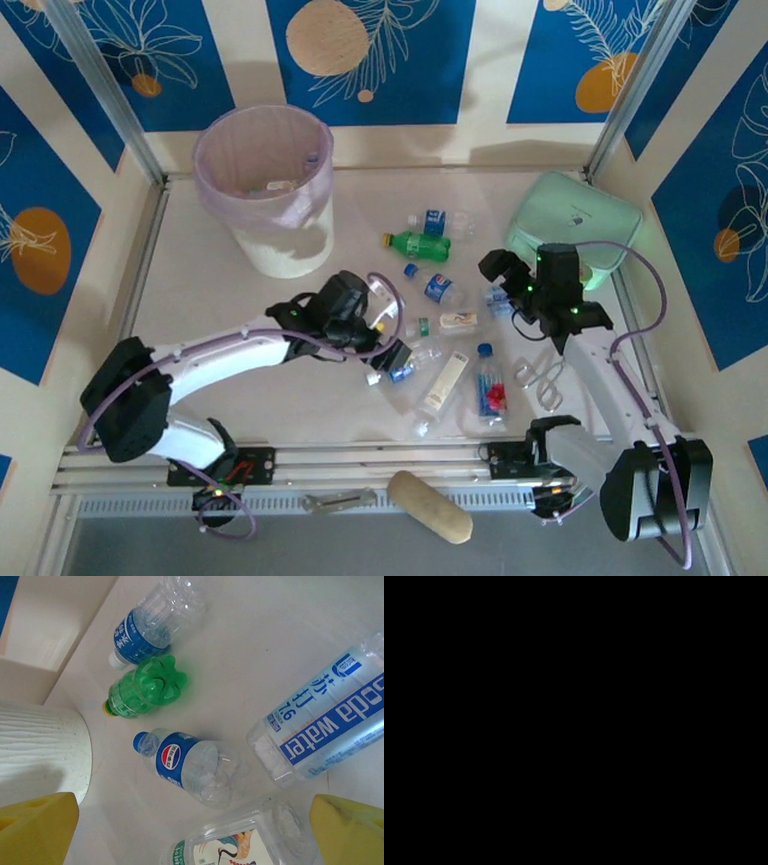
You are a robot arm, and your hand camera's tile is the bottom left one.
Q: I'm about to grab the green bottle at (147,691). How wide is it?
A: It measures about 5.2 centimeters.
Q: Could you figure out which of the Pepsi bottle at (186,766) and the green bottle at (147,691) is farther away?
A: The green bottle is deeper.
